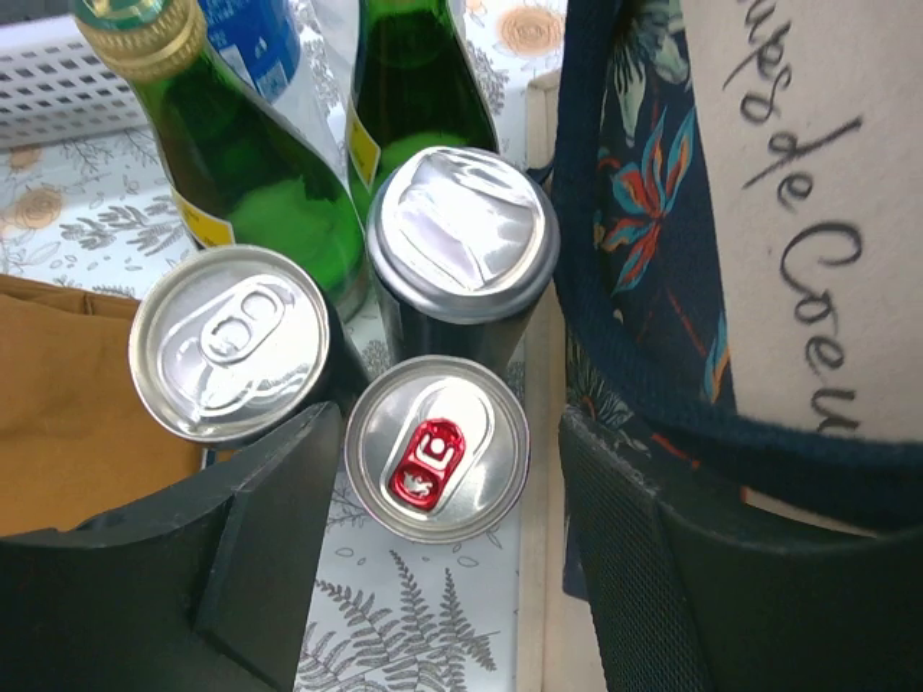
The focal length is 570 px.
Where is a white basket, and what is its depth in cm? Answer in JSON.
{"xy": [59, 94], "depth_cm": 28.4}
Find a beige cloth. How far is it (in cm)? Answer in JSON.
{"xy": [84, 450], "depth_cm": 26.1}
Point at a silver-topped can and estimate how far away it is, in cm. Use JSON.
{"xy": [437, 431], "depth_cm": 14.3}
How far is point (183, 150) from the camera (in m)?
0.172
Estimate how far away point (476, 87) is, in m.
0.199
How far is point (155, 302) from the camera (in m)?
0.151
